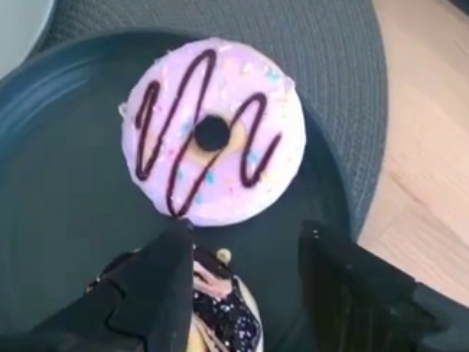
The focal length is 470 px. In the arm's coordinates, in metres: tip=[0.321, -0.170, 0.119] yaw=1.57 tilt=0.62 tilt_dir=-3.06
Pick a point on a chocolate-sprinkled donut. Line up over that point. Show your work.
Chocolate-sprinkled donut: pixel (220, 333)
Going straight down, the gripper lands at: (241, 276)
Offset right in the picture: about -0.009 m
Offset up in the picture: about -0.023 m
Picture right, in the arm's axes = (cos(yaw), sin(yaw)) = (cos(1.57), sin(1.57)) = (0.001, 1.000)
Picture up, in the arm's axes = (-sin(yaw), cos(yaw)) = (-1.000, 0.001)
Move = offset right * picture right + offset up * picture up = -0.009 * (0.001, 1.000) + (-0.023) * (-1.000, 0.001) = (0.023, -0.009) m
Target = tip + move = (0.321, -0.170) + (0.023, -0.009) = (0.344, -0.179) m
Length of the move = sqrt(0.023^2 + (-0.009)^2) = 0.025 m
Lined up to begin with (within 0.02 m)? 0.025 >= 0.02, so no
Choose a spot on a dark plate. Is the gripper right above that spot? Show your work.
Dark plate: pixel (18, 227)
Going straight down, the gripper lands at: (241, 276)
Offset right in the picture: about -0.110 m
Offset up in the picture: about 0.025 m
Picture right, in the arm's axes = (cos(yaw), sin(yaw)) = (cos(1.57), sin(1.57)) = (0.001, 1.000)
Picture up, in the arm's axes = (-sin(yaw), cos(yaw)) = (-1.000, 0.001)
Move = offset right * picture right + offset up * picture up = -0.110 * (0.001, 1.000) + 0.025 * (-1.000, 0.001) = (-0.025, -0.110) m
Target = tip + move = (0.321, -0.170) + (-0.025, -0.110) = (0.296, -0.280) m
Length of the move = sqrt((-0.025)^2 + (-0.110)^2) = 0.113 m
Lined up (within 0.02 m)? 0.113 >= 0.02, so no
